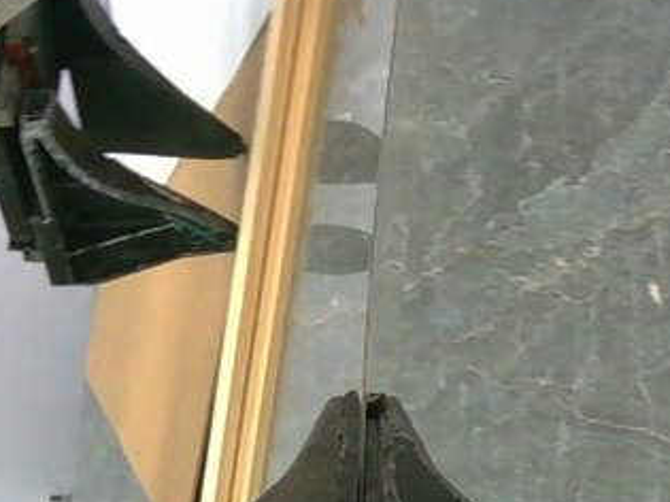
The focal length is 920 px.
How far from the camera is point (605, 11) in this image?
0.243 meters

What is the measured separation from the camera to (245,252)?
407mm

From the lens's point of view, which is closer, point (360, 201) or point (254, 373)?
point (360, 201)

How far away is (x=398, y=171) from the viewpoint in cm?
33.2

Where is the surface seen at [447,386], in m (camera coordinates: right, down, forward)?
(0.036, 0.043, 0.286)

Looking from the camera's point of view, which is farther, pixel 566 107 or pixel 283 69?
pixel 283 69

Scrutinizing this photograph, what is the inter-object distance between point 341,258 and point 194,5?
0.998ft

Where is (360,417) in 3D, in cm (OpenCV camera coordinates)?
(0.4, 2.4, 13.0)

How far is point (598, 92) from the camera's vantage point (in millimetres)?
240

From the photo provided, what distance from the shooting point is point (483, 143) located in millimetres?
286

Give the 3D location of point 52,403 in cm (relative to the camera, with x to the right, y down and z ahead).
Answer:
(-26.0, 14.2, 85.3)

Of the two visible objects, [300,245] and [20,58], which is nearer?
[20,58]

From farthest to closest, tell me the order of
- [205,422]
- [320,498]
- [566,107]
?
1. [205,422]
2. [566,107]
3. [320,498]

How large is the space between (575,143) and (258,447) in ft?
0.733

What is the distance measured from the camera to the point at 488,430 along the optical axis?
0.263m

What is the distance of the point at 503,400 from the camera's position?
26.0cm

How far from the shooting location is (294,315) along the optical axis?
1.312ft

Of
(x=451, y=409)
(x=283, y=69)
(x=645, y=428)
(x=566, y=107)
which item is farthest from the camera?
(x=283, y=69)

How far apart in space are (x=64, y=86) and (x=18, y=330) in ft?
1.471

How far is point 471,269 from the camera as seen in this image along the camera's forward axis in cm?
28.3

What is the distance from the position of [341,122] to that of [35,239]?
0.453 feet

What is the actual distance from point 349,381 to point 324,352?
0.027 meters
